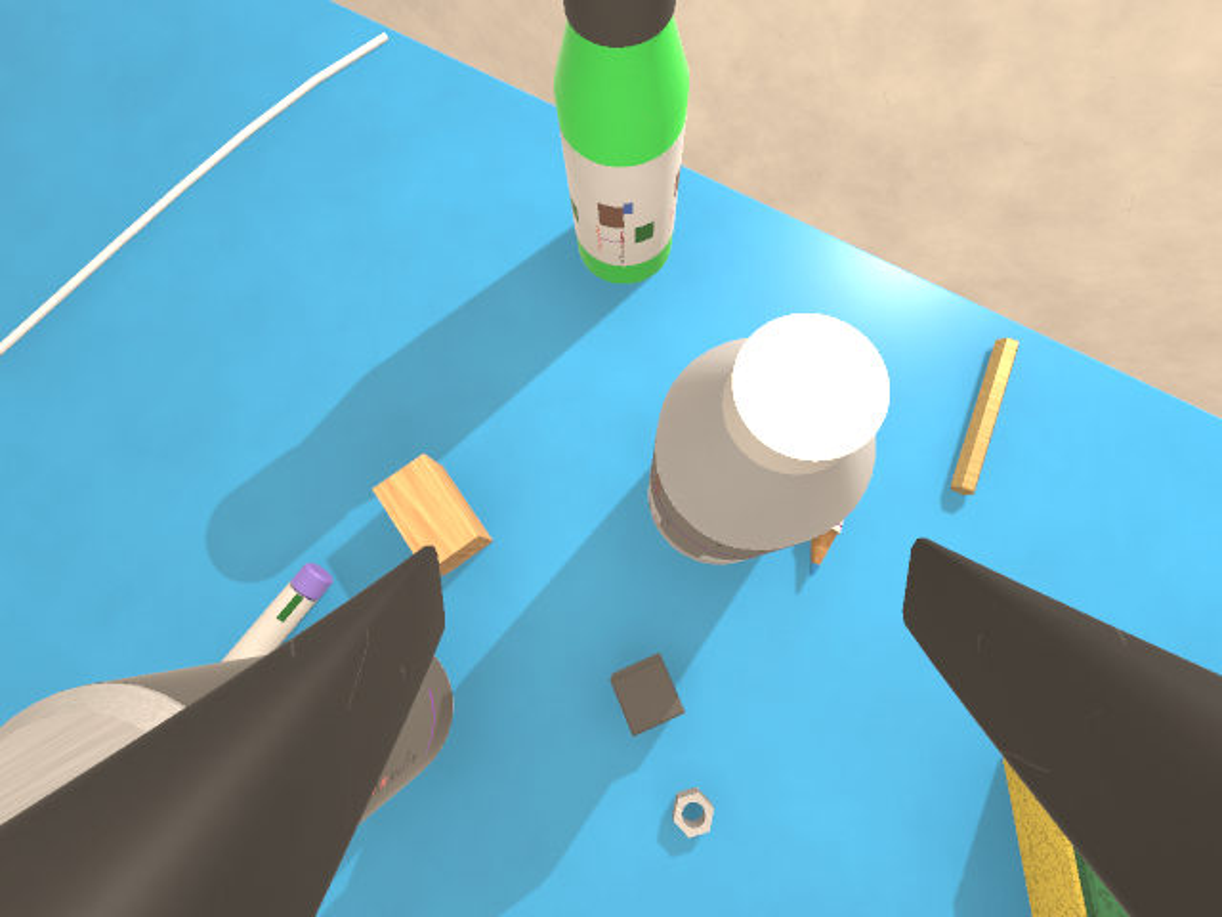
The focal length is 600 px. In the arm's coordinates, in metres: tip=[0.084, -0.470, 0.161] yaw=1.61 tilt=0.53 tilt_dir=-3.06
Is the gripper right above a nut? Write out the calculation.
Nut: pixel (697, 824)
Spot straight below the gripper: (651, 589)
Gap right in the image ≈ 0.014 m
Gap up in the image ≈ -0.082 m
Image right, in the arm's axes = (cos(yaw), sin(yaw)) = (cos(1.61), sin(1.61)) = (-0.039, 0.999)
Image up, in the arm's axes = (-sin(yaw), cos(yaw)) = (-0.999, -0.039)
Move = gap right * image right + gap up * image up = 0.014 * (-0.039, 0.999) + (-0.082) * (-0.999, -0.039) = (0.081, 0.017) m
Target = tip + move = (0.084, -0.470) + (0.081, 0.017) = (0.165, -0.453) m
Distance to move = sqrt(0.081^2 + 0.017^2) = 0.083 m
Lined up (within 0.02 m)? 0.083 >= 0.02, so no
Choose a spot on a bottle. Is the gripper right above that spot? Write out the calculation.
Bottle: pixel (776, 421)
Spot straight below the gripper: (651, 589)
Gap right in the image ≈ 0.020 m
Gap up in the image ≈ 0.030 m
Image right, in the arm's axes = (cos(yaw), sin(yaw)) = (cos(1.61), sin(1.61)) = (-0.039, 0.999)
Image up, in the arm's axes = (-sin(yaw), cos(yaw)) = (-0.999, -0.039)
Move = gap right * image right + gap up * image up = 0.020 * (-0.039, 0.999) + 0.030 * (-0.999, -0.039) = (-0.031, 0.019) m
Target = tip + move = (0.084, -0.470) + (-0.031, 0.019) = (0.053, -0.451) m
Distance to move = sqrt((-0.031)^2 + 0.019^2) = 0.036 m
Lined up (within 0.02 m)? 0.036 >= 0.02, so no
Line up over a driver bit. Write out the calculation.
Driver bit: pixel (984, 417)
Spot straight below the gripper: (651, 589)
Gap right in the image ≈ 0.133 m
Gap up in the image ≈ 0.065 m
Image right, in the arm's axes = (cos(yaw), sin(yaw)) = (cos(1.61), sin(1.61)) = (-0.039, 0.999)
Image up, in the arm's axes = (-sin(yaw), cos(yaw)) = (-0.999, -0.039)
Move = gap right * image right + gap up * image up = 0.133 * (-0.039, 0.999) + 0.065 * (-0.999, -0.039) = (-0.070, 0.130) m
Target = tip + move = (0.084, -0.470) + (-0.070, 0.130) = (0.014, -0.340) m
Distance to move = sqrt((-0.070)^2 + 0.130^2) = 0.148 m
Lined up to begin with (within 0.02 m)? 0.148 >= 0.02, so no
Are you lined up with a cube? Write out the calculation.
Cube: pixel (646, 694)
Spot straight below the gripper: (651, 589)
Gap right in the image ≈ -0.003 m
Gap up in the image ≈ -0.035 m
Image right, in the arm's axes = (cos(yaw), sin(yaw)) = (cos(1.61), sin(1.61)) = (-0.039, 0.999)
Image up, in the arm's axes = (-sin(yaw), cos(yaw)) = (-0.999, -0.039)
Move = gap right * image right + gap up * image up = -0.003 * (-0.039, 0.999) + (-0.035) * (-0.999, -0.039) = (0.035, -0.002) m
Target = tip + move = (0.084, -0.470) + (0.035, -0.002) = (0.119, -0.472) m
Distance to move = sqrt(0.035^2 + (-0.002)^2) = 0.035 m
Lined up (within 0.02 m)? 0.035 >= 0.02, so no
